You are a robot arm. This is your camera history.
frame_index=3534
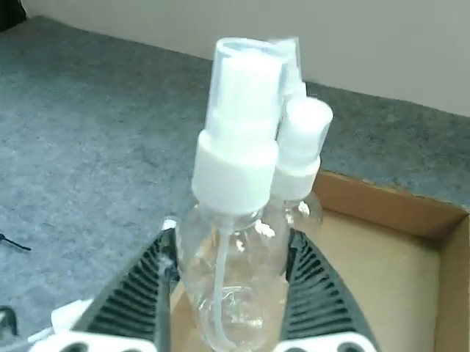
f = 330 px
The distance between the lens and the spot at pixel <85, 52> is forty-eight centimetres.
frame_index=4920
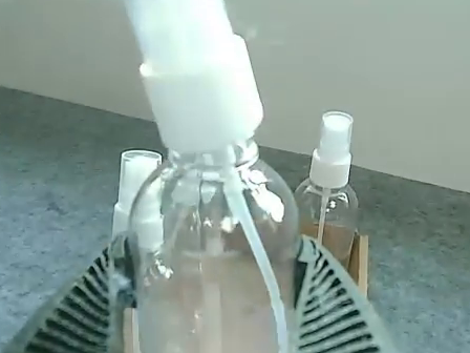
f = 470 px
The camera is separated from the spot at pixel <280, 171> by forty-eight centimetres.
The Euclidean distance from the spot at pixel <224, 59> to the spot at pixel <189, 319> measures six centimetres.
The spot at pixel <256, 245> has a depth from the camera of eleven centimetres.
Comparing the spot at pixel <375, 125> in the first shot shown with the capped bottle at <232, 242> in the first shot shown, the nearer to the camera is the capped bottle at <232, 242> in the first shot shown.
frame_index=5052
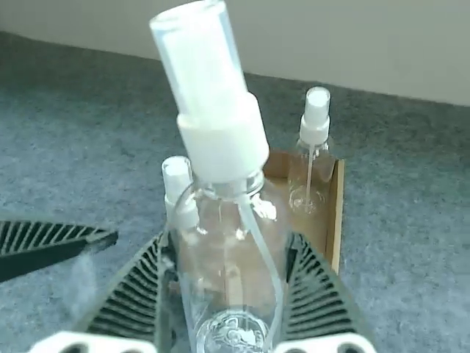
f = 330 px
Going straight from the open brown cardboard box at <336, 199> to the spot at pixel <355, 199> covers six centimetres.
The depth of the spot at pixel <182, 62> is eight centimetres.
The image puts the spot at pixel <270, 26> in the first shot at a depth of thirty-eight centimetres.
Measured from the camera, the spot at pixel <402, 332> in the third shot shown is twenty-seven centimetres away.
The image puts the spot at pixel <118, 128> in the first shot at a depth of thirty-six centimetres.
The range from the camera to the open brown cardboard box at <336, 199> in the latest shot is thirty-one centimetres.
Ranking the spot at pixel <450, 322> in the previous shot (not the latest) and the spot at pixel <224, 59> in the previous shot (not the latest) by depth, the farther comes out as the spot at pixel <450, 322> in the previous shot (not the latest).
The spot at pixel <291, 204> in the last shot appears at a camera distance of thirty-five centimetres.
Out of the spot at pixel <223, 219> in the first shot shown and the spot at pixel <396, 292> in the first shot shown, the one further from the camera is the spot at pixel <396, 292> in the first shot shown.
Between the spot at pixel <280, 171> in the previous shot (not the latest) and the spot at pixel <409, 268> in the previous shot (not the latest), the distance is sixteen centimetres.
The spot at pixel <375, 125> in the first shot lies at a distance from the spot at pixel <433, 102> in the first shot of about seven centimetres.
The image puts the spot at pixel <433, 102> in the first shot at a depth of thirty-four centimetres.
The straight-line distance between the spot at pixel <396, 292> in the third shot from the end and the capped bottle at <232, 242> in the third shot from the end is seventeen centimetres.
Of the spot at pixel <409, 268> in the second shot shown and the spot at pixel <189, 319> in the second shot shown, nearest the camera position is the spot at pixel <189, 319> in the second shot shown.
